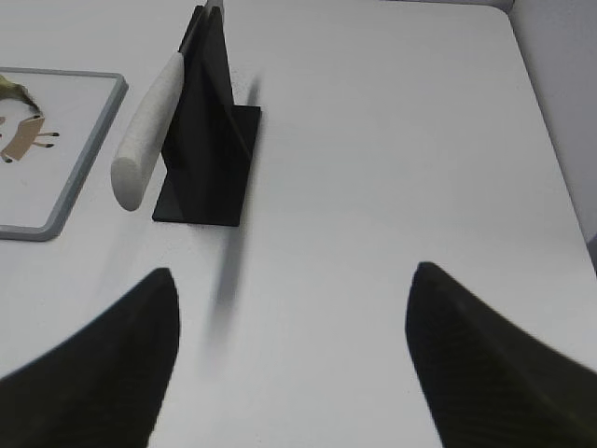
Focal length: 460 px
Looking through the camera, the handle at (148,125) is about 11.0 in away.
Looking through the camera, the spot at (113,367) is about 3.1 in away.
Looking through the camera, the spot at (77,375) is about 2.9 in away.
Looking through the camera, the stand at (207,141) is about 15.6 in away.
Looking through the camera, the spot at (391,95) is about 20.6 in away.
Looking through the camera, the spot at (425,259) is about 15.5 in away.
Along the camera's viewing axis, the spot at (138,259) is 15.4 in out.
